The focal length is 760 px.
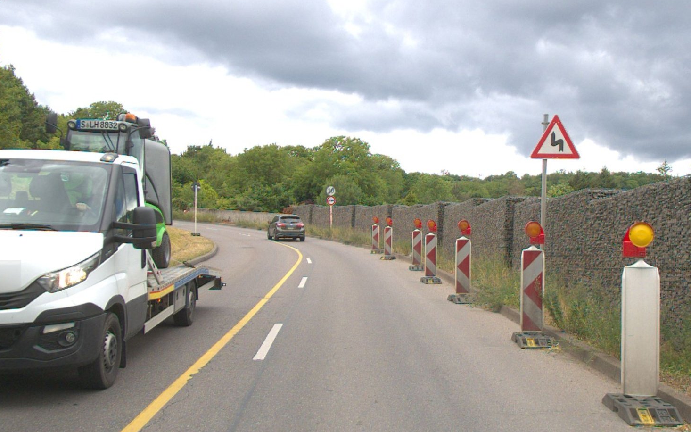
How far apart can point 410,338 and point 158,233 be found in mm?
3890

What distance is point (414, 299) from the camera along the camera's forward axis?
1534cm

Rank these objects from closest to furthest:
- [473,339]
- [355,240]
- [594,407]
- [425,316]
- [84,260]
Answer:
[594,407]
[84,260]
[473,339]
[425,316]
[355,240]

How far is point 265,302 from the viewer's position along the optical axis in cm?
1451

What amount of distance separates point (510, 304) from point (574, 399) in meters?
6.19

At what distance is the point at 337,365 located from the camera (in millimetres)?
8210

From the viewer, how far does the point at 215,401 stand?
21.9ft

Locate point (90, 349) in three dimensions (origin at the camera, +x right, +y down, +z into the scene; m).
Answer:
(-2.30, 1.14, 6.94)

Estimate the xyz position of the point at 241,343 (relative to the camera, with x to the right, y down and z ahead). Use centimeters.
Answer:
(-135, 157, 991)

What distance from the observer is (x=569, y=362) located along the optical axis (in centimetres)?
855

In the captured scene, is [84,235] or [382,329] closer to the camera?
[84,235]

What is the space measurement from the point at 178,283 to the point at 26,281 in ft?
9.45

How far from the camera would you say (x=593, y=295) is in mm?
9367

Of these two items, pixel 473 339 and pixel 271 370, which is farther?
pixel 473 339

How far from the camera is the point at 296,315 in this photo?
12439mm

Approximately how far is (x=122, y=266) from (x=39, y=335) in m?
0.98

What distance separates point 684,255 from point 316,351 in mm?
4440

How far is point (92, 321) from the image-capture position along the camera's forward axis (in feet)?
23.1

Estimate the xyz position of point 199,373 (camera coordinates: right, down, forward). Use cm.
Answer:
(-151, 155, 790)

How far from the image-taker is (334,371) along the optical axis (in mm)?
7914

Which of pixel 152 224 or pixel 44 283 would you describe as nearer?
pixel 44 283

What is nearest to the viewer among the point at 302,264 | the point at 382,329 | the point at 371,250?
the point at 382,329

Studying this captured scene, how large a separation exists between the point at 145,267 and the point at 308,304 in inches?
243
